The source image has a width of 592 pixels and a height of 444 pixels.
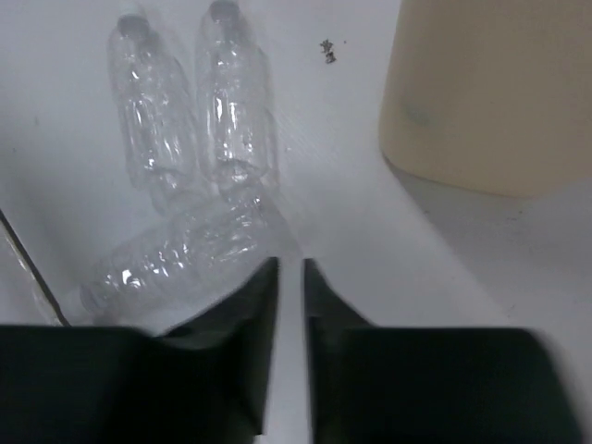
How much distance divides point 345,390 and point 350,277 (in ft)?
1.044

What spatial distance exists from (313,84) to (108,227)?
26.2 centimetres

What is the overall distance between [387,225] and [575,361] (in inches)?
7.96

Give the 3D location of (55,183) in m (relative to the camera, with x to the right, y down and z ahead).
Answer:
(-0.268, -0.039, 0.388)

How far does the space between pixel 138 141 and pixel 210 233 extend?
0.440 ft

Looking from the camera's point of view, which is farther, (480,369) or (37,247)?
(37,247)

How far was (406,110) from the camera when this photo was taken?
0.256 m

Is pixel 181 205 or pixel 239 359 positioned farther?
pixel 181 205

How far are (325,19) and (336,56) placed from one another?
0.163 ft

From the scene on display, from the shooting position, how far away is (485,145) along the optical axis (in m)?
0.251

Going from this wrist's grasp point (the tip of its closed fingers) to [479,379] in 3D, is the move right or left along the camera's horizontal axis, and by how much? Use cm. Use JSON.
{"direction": "right", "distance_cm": 2.1}

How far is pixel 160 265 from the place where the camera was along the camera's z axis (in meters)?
0.361

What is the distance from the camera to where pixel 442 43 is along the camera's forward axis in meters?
0.177

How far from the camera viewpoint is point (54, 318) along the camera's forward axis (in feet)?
1.168

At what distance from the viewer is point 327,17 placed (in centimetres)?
40.9

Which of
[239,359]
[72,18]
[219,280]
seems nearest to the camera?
[239,359]

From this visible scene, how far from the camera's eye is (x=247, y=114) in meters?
0.389

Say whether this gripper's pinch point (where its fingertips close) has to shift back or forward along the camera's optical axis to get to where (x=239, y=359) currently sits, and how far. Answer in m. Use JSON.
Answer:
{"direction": "back", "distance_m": 0.082}

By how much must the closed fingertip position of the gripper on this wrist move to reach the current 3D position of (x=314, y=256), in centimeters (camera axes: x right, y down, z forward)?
(1.5, 1.7, 20.3)

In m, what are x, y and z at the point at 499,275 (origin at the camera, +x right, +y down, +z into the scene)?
(0.183, 0.052, 0.336)

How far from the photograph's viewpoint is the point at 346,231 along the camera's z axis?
1.164 feet

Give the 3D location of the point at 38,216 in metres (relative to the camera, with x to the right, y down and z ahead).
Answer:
(-0.283, -0.003, 0.381)

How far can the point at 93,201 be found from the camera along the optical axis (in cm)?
38.0

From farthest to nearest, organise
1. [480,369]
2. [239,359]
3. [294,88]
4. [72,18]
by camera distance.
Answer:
[72,18] → [294,88] → [239,359] → [480,369]

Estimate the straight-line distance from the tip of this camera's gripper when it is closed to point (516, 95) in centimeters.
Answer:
14.8

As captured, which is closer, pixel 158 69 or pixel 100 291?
pixel 100 291

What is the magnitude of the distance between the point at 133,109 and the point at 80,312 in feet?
0.724
